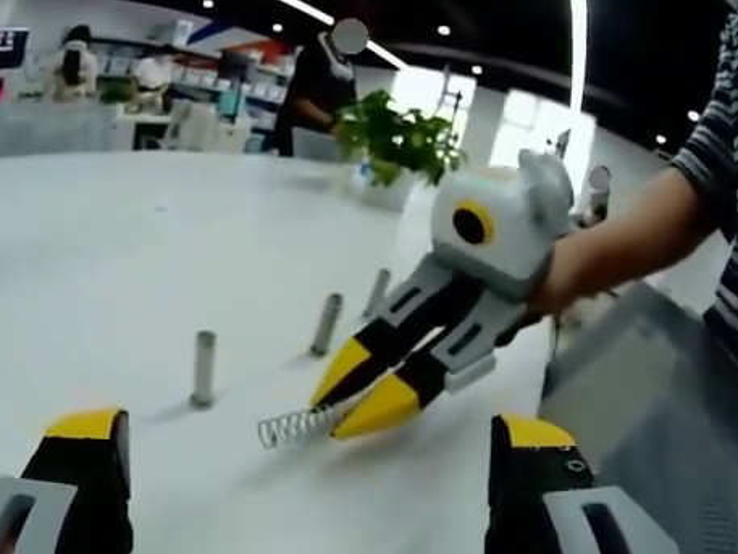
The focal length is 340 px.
(1) Depth check: which is nearer the camera, the spot at pixel [202, 136] or the spot at pixel [488, 330]?
Solution: the spot at pixel [488, 330]
(2) Which one is more in the foreground, the spot at pixel [178, 155] or the spot at pixel [146, 527]?
Solution: the spot at pixel [146, 527]
(3) What's the camera depth reading for the spot at pixel [323, 54] in centimeters?
Solution: approximately 133.0 cm
(4) Between the spot at pixel [146, 527] and the spot at pixel [220, 89], what's the distance in centimeters?
Solution: approximately 440.0 cm
(5) hey which is further back, the spot at pixel [220, 89] or the spot at pixel [197, 327]
Solution: the spot at pixel [220, 89]
